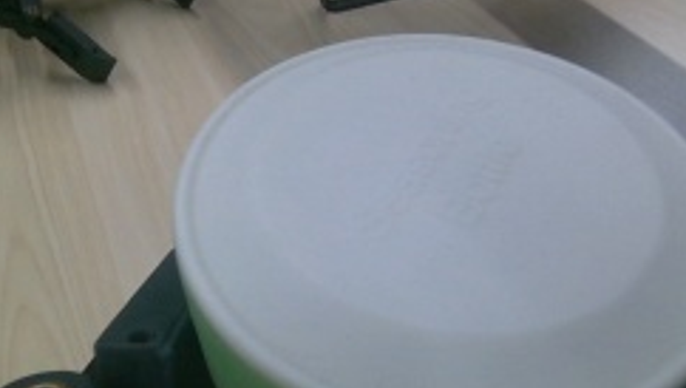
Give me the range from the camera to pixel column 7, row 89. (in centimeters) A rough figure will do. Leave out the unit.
42
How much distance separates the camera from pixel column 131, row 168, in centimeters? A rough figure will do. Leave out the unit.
36
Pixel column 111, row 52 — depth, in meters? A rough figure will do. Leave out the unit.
0.45
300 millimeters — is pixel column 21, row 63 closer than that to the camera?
Nope
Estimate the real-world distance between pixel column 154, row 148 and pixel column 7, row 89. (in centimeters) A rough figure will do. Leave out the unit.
13
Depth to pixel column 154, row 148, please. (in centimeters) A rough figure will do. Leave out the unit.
37
